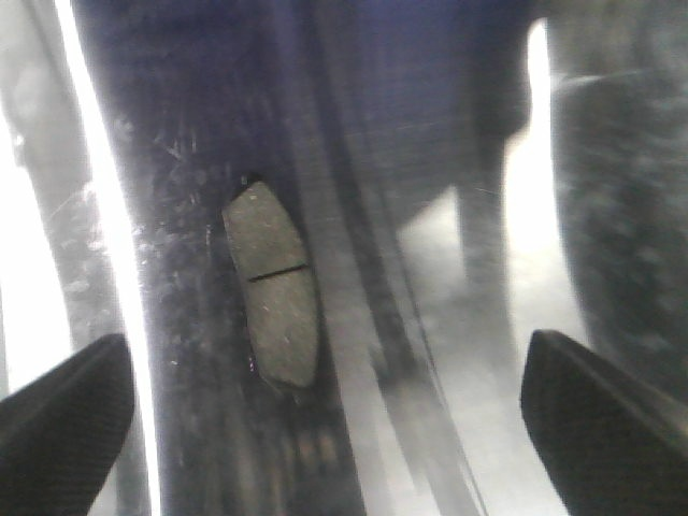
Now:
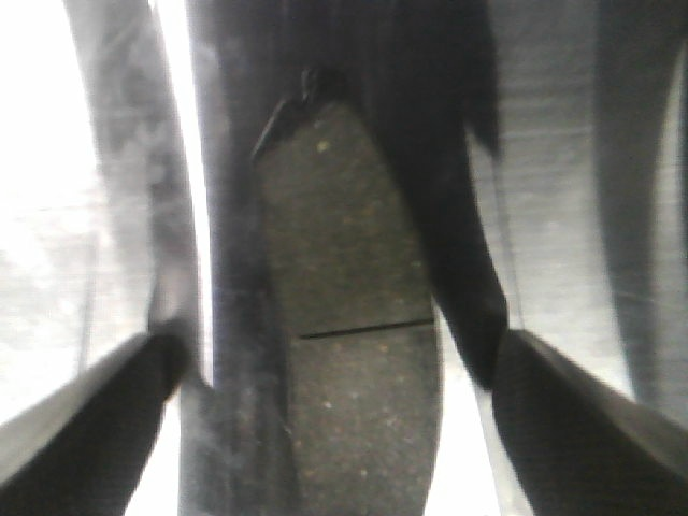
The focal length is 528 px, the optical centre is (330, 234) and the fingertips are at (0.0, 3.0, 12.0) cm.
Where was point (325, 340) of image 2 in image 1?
[262, 279]
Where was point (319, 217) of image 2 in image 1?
[254, 225]
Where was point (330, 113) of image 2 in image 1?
[254, 185]
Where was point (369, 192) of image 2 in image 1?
[273, 213]
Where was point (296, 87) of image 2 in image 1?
[239, 181]
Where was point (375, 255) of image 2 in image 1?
[279, 238]
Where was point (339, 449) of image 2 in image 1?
[273, 329]
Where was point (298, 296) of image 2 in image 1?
[248, 259]
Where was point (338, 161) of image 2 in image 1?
[259, 202]
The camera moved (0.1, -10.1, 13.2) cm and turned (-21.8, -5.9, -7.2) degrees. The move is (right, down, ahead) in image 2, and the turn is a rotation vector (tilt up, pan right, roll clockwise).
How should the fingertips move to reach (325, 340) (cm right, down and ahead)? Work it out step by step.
Match in image 1: (262, 279)
Lens distortion: small
With the camera's turn undone = (262, 279) rotated by (21.8, 5.9, 7.2) degrees = (323, 68)
Parallax in y = 68 − 340 = -272 px
Pixels from centre = 68 − 234 = -166 px
Depth = (focal length × move down − pixels from centre × move ahead) ÷ parallax = (528 × (-10.1) − (-166) × 13.2) ÷ (-272) = (-5332.8 − (-2191.2)) ÷ (-272) = -3141.6 ÷ (-272) = 11.5 cm
Right of the camera = (x − centre x) × depth ÷ focal length = (325 − 330) × 11.5 ÷ 528 = -0.1 cm
Down from the camera = (y − centre y) × depth ÷ focal length = (340 − 234) × 11.5 ÷ 528 = 2.3 cm
From the fingertips = (right, down, depth) − fingertips = (-0.1, 2.3, 11.5) − (0.0, 3.0, 12.0) = (-0.1, -0.7, -0.5) cm
Between the fingers? yes
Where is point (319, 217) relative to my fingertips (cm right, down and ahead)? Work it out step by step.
Match in image 1: (254, 225)
Lens distortion: small
With the camera's turn undone = (254, 225) rotated by (21.8, 5.9, 7.2) degrees = (321, 7)
Parallax in y = 7 − 217 = -210 px
Pixels from centre = 7 − 234 = -227 px
Depth = (focal length × move down − pixels from centre × move ahead) ÷ parallax = (528 × (-10.1) − (-227) × 13.2) ÷ (-210) = (-5332.8 − (-2996.4)) ÷ (-210) = -2336.4 ÷ (-210) = 11.1 cm
Right of the camera = (x − centre x) × depth ÷ focal length = (319 − 330) × 11.1 ÷ 528 = -0.2 cm
Down from the camera = (y − centre y) × depth ÷ focal length = (217 − 234) × 11.1 ÷ 528 = -0.4 cm
From the fingertips = (right, down, depth) − fingertips = (-0.2, -0.4, 11.1) − (0.0, 3.0, 12.0) = (-0.2, -3.4, -0.9) cm
Between the fingers? no
